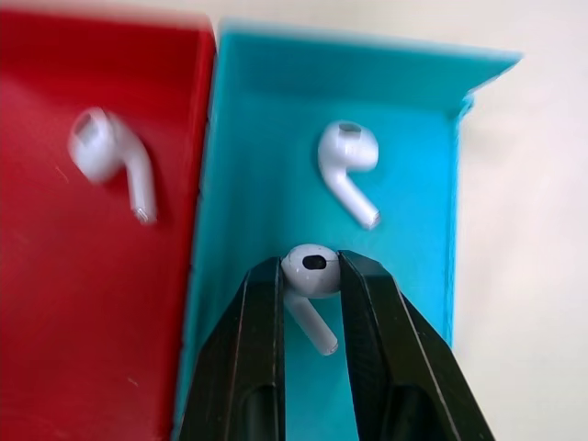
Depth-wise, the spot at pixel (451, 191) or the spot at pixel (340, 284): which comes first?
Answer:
The spot at pixel (340, 284)
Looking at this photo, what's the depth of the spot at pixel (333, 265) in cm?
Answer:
9.6 centimetres
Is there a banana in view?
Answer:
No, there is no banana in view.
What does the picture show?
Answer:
A black gripper is at a white earbud in a blue tray holding another earbud, beside a red tray with a third earbud.
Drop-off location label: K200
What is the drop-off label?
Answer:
The drop-off label is K200.
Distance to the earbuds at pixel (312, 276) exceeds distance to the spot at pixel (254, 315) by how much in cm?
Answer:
2.6 centimetres
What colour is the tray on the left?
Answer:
Red
